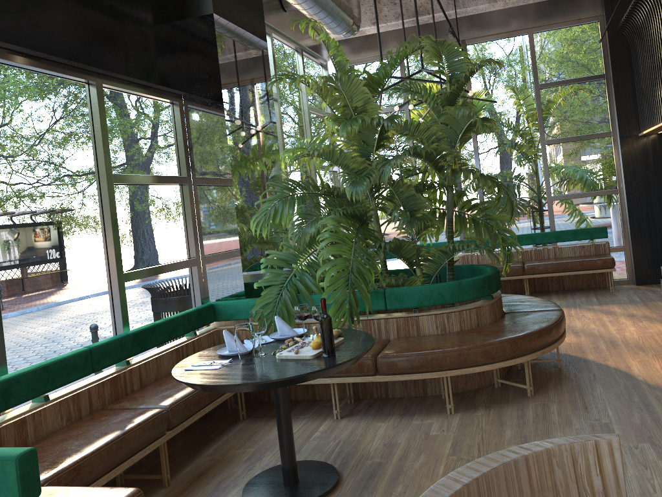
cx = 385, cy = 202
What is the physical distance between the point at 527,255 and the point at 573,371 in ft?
12.3

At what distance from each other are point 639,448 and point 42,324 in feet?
11.5

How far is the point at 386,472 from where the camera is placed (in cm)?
322

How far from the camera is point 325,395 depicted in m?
4.58

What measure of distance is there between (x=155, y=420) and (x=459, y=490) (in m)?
2.97

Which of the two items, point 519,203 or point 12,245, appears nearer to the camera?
point 12,245

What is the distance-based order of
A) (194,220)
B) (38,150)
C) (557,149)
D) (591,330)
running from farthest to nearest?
(557,149), (591,330), (194,220), (38,150)

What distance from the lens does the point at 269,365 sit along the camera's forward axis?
2.92m

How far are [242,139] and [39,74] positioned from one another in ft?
5.88

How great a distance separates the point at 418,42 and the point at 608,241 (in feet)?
13.7

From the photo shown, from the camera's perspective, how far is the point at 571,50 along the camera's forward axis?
8204 millimetres

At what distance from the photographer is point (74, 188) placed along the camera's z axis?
12.3 ft

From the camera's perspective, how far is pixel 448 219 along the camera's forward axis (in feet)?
17.0

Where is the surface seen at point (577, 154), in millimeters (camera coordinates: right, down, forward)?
(2747, -681, 8221)

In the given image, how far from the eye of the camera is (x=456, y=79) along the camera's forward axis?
503cm

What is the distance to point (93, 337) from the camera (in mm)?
3759

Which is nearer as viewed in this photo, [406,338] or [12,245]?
[12,245]

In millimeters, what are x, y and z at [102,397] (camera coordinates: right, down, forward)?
(-1736, 1192, 3520)

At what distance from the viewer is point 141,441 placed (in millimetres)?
3098

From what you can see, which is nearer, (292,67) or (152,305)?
(152,305)

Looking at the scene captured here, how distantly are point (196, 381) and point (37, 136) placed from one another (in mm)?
1900

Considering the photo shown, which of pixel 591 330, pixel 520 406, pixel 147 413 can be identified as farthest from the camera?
pixel 591 330

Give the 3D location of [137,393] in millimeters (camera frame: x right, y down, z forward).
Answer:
(-1590, 1225, 3679)
